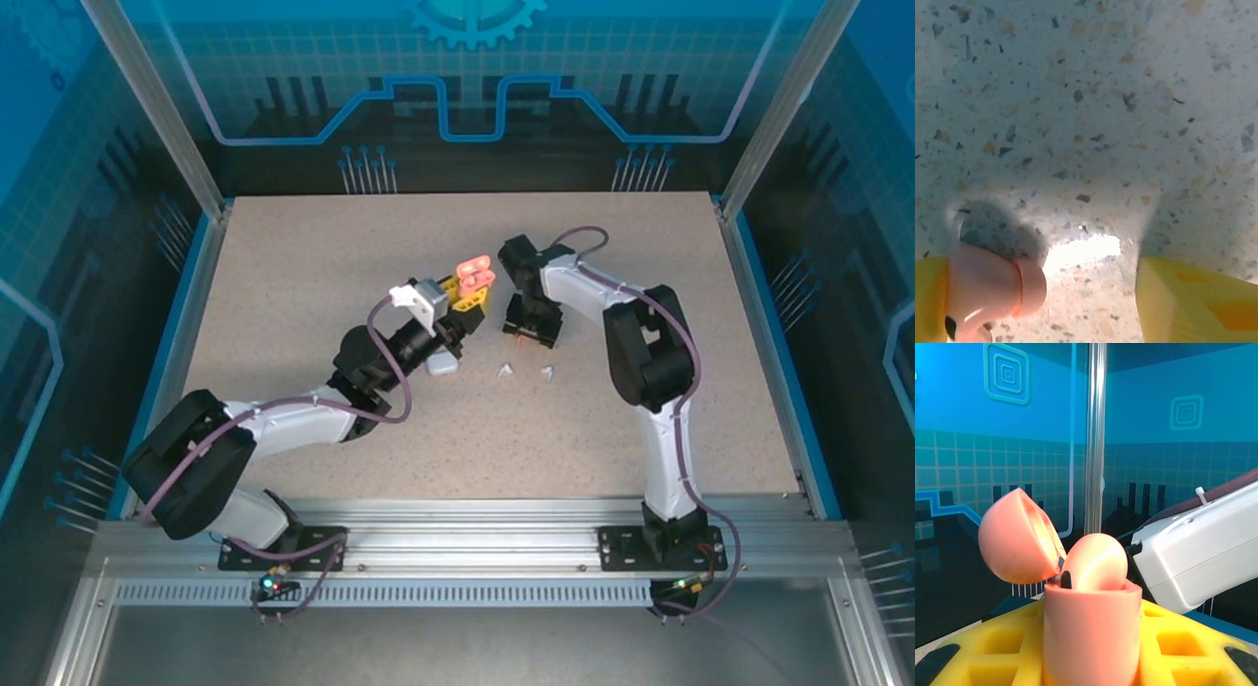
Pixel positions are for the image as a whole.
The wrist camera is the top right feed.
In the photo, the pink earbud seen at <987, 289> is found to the left of the gripper.
